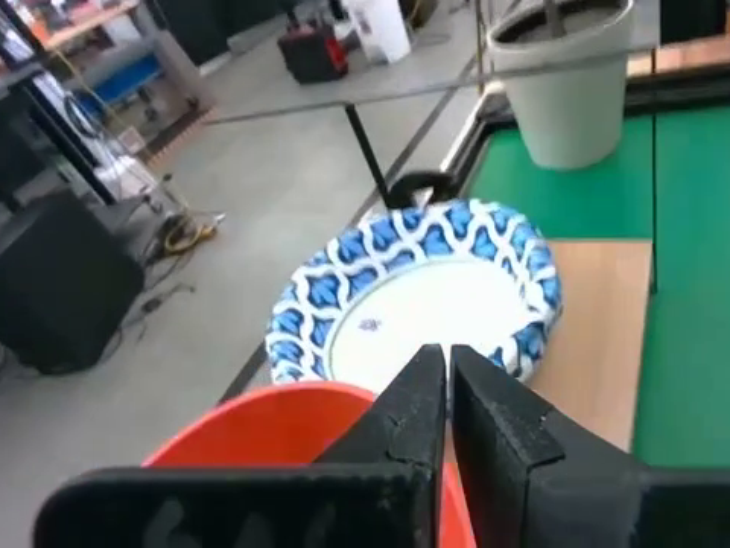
**Which one is less deep in the scene, the surface at column 210, row 350 or the surface at column 218, row 291?**
The surface at column 210, row 350.

**Measure the surface at column 34, row 331 to the surface at column 262, row 293, straight line. Measure in cm. Roughly is fine. Don't use digits.**
Ninety centimetres.

**How far away from the viewer does the surface at column 262, row 293 sit, in cm? Roughly is fine. Don't use digits.**
Two hundred seven centimetres.

**Give me the depth of the surface at column 453, row 414. Measure in cm. Roughly is fine. Don't use digits.**
Nine centimetres.

**is the surface at column 450, row 70 more distant from the lens than the surface at column 34, row 331**
Yes.

**Distance between the surface at column 210, row 350 and the surface at column 453, row 414 please
Measure in cm. Roughly is fine. Don't use digits.**
One hundred ninety-three centimetres.

**Range to the surface at column 148, row 446, in cm? Roughly is fine. Don't use digits.**
One hundred sixty-four centimetres.

